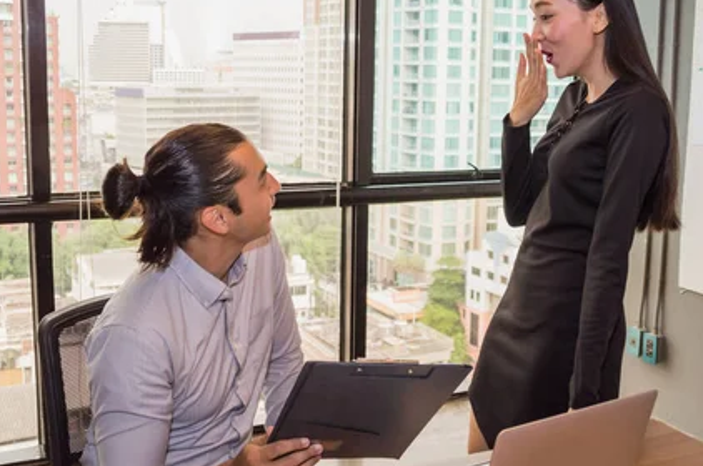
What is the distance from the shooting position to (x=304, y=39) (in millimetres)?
3030

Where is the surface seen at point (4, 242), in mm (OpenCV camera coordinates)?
(-1035, 27, 2781)

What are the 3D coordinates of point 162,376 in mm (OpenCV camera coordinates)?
(-280, 213, 1383)

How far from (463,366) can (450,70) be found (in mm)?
2244

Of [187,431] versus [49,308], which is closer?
[187,431]

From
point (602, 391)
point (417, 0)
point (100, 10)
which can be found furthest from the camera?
point (417, 0)

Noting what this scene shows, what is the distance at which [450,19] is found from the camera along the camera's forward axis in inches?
129

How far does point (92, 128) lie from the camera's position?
2780mm

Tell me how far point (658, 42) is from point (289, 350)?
199 cm

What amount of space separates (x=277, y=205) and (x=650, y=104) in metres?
1.57

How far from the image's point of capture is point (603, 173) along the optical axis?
1.80m

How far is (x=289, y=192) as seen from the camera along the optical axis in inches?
122

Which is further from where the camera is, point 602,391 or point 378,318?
point 378,318

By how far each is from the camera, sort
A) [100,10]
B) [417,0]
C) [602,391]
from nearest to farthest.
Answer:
[602,391] → [100,10] → [417,0]

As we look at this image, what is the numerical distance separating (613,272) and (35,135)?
179cm

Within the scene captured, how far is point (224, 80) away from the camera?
2943mm

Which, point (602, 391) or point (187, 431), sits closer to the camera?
point (187, 431)

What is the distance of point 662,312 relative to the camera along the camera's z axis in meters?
3.19

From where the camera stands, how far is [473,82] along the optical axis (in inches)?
133

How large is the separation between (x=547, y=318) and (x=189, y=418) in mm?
777

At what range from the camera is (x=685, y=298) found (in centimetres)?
310

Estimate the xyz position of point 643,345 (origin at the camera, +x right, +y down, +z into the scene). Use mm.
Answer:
(1024, 394, 3242)

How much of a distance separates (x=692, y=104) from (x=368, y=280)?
1.25 meters
